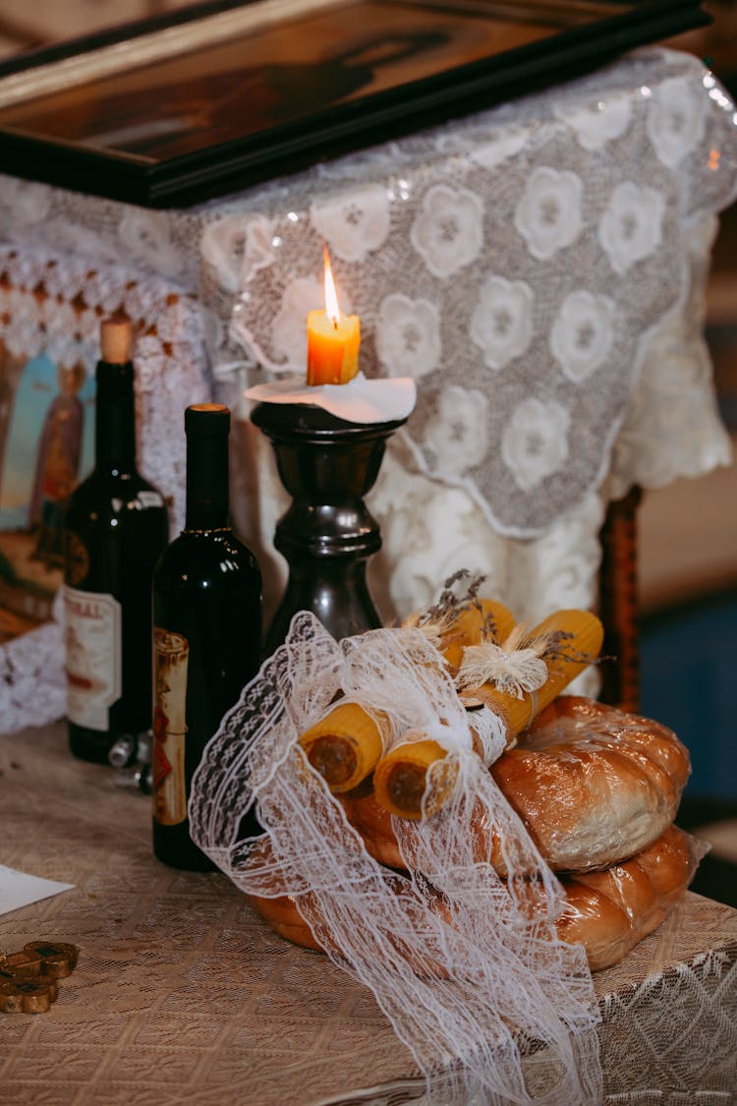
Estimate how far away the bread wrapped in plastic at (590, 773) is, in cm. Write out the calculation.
Endpoints: (539, 854), (674, 733)
True span ≈ 10.7 cm
Apparent span = √((674 − 539)² + (854 − 733)²) = 181 px
Focal length ≈ 2700 px
Depth = focal length × true span ÷ apparent span = 2700 × 10.7 ÷ 181 = 159.6 cm
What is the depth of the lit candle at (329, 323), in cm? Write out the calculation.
Endpoints: (326, 246), (326, 385)
True span ≈ 9.0 cm
Apparent span = 385 − 246 = 139 px
Depth = focal length × true span ÷ apparent span = 2700 × 9.0 ÷ 139 = 174.8 cm
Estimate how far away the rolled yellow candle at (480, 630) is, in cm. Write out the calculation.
Endpoints: (441, 651), (508, 610)
True span ≈ 5.1 cm
Apparent span = √((508 − 441)² + (651 − 610)²) = 79 px
Depth = focal length × true span ÷ apparent span = 2700 × 5.1 ÷ 79 = 174.3 cm
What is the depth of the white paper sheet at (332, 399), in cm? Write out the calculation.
Endpoints: (246, 398), (416, 398)
True span ≈ 11.0 cm
Apparent span = 416 − 246 = 170 px
Depth = focal length × true span ÷ apparent span = 2700 × 11.0 ÷ 170 = 174.7 cm
